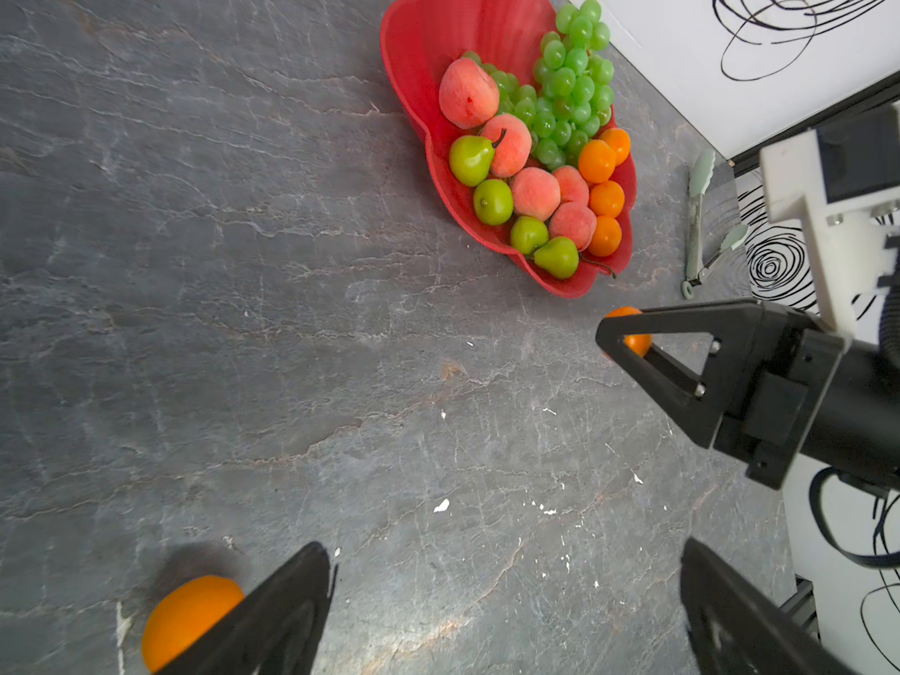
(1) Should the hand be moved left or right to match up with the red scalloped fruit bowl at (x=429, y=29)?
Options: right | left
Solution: left
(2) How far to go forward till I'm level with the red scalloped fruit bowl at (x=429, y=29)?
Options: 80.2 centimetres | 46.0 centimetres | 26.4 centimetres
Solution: 26.4 centimetres
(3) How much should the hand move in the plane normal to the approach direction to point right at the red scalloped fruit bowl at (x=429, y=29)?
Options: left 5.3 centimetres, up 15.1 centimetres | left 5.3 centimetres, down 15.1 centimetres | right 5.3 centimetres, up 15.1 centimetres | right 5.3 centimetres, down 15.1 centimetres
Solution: left 5.3 centimetres, up 15.1 centimetres
